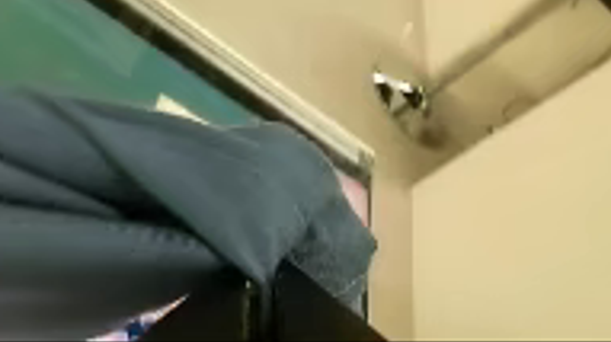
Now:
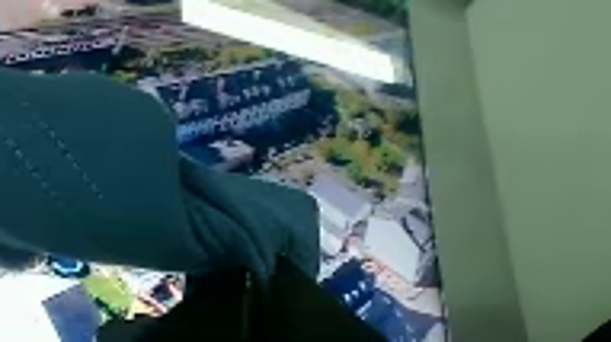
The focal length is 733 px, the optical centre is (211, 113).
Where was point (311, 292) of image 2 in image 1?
on the gripper
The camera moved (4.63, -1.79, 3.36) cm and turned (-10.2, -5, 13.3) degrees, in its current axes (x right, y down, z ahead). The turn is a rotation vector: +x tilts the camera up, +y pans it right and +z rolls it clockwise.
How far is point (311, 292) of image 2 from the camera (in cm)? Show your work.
In image 1: it moves with the camera, so can't triangulate
Depth ≈ 13.7 cm
